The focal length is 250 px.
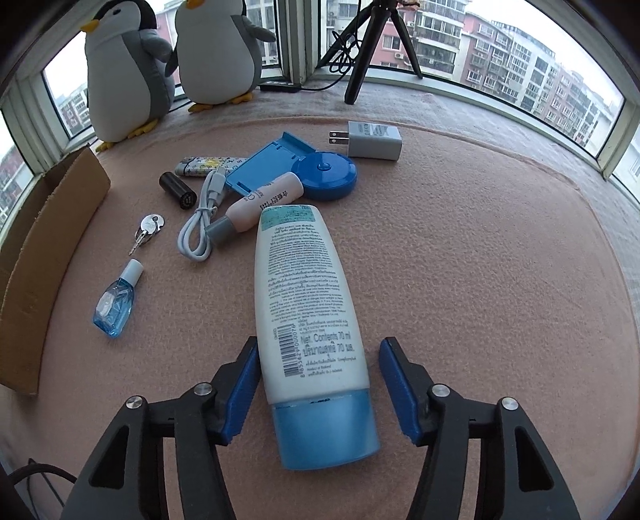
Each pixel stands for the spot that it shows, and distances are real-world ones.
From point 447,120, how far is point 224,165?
299mm

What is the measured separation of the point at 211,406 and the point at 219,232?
107 mm

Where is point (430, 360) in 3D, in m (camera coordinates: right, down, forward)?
(0.059, 0.045, 0.120)

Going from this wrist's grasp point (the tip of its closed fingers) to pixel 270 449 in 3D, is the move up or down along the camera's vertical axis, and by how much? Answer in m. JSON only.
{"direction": "down", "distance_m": 0.048}

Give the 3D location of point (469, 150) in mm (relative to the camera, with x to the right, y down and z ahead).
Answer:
(172, -148, 221)

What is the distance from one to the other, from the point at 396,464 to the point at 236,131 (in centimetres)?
32.2

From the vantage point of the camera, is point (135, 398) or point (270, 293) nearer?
point (135, 398)

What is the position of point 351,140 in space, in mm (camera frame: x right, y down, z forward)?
(25, -115, 183)

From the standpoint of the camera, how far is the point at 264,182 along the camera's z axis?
0.572 ft

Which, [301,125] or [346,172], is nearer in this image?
[346,172]

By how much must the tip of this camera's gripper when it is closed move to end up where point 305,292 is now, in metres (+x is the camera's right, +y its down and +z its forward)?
(-0.008, -0.030, -0.024)

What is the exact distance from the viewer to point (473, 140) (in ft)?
0.761

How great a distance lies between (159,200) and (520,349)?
0.307 m

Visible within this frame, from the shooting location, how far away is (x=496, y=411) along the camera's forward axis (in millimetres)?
60

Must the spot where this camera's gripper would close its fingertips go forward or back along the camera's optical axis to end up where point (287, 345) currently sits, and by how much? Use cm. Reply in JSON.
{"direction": "back", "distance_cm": 3.4}

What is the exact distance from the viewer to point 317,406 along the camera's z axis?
3.30 inches

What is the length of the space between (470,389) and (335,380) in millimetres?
84

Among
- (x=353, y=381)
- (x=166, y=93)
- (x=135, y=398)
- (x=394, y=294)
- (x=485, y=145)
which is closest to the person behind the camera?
(x=135, y=398)

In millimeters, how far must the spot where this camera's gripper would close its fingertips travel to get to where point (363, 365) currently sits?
36

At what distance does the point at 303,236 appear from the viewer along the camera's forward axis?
122mm

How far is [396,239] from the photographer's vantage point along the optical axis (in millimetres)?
157

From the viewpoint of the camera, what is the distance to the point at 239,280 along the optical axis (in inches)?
5.64

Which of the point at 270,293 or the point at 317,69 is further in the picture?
the point at 317,69

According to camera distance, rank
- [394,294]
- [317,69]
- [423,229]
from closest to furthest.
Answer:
[394,294], [423,229], [317,69]

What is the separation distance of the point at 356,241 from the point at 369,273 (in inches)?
0.95

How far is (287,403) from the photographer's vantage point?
86mm

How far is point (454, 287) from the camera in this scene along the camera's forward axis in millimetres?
140
